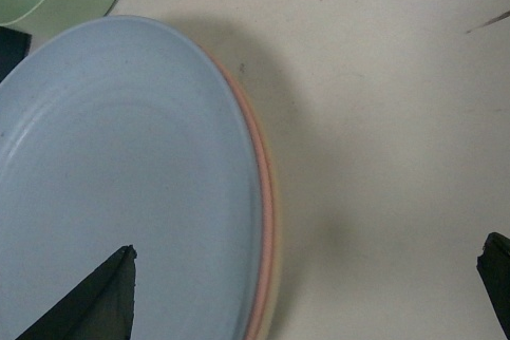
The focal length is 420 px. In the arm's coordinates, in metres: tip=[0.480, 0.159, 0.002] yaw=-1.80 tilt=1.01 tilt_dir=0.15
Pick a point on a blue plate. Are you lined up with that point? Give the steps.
Blue plate: pixel (111, 143)
Spot straight below the gripper: (380, 279)
Error right in the picture ≈ -0.141 m
Error up in the picture ≈ 0.079 m
Picture right, in the arm's axes = (cos(yaw), sin(yaw)) = (cos(-1.80), sin(-1.80)) = (-0.227, -0.974)
Picture up, in the arm's axes = (-sin(yaw), cos(yaw)) = (0.974, -0.227)
Move = error right × picture right + error up × picture up = -0.141 × (-0.227, -0.974) + 0.079 × (0.974, -0.227) = (0.109, 0.119) m
Goal = tip + move = (0.480, 0.159) + (0.109, 0.119) = (0.589, 0.278) m
Distance to move = √(0.109² + 0.119²) = 0.161 m
Lined up (within 0.02 m)? 0.161 ≥ 0.02, so no
